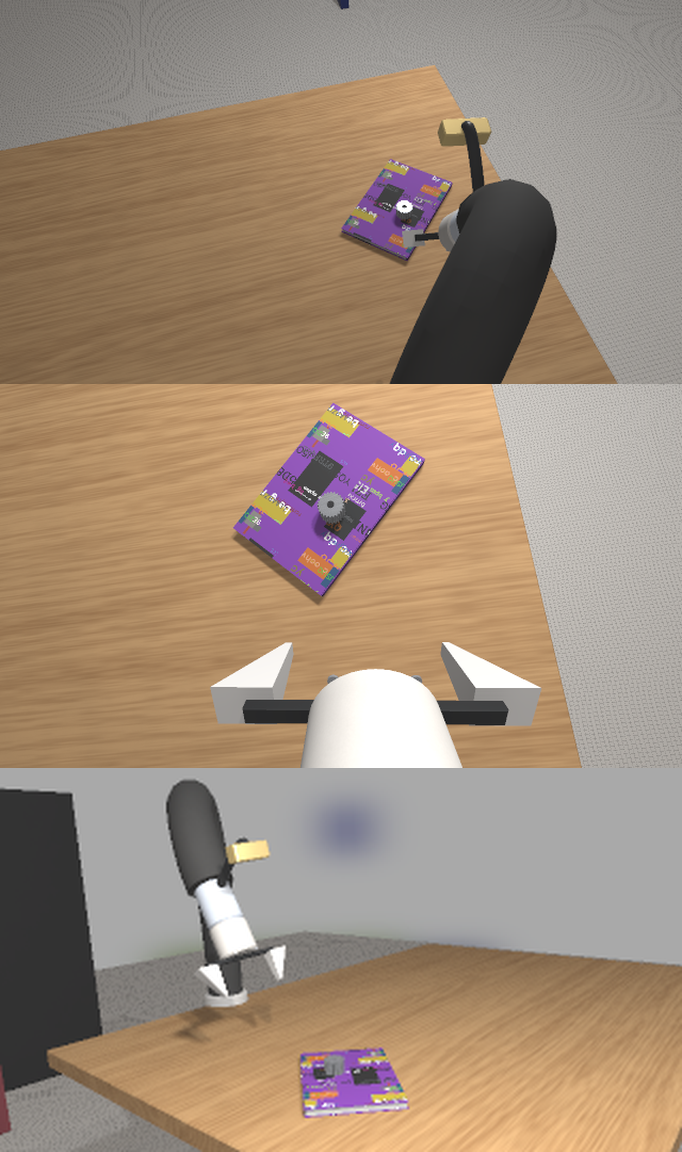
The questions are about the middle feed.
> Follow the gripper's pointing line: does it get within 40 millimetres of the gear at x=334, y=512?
no
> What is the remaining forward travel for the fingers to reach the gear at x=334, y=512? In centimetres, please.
approx. 13.3 centimetres
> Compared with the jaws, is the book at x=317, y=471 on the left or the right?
left
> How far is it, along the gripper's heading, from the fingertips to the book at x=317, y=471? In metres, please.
approx. 0.178 metres
